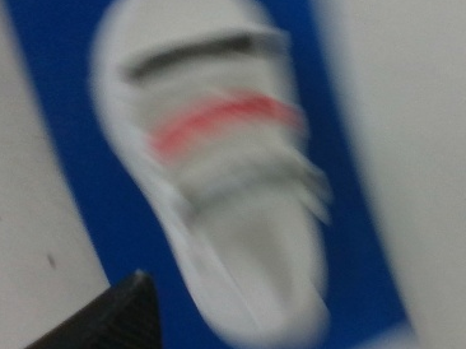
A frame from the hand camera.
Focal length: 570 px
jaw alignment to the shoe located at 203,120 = 3.9 centimeters left; 2.2 centimeters up
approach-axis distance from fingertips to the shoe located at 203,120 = 8.4 centimeters
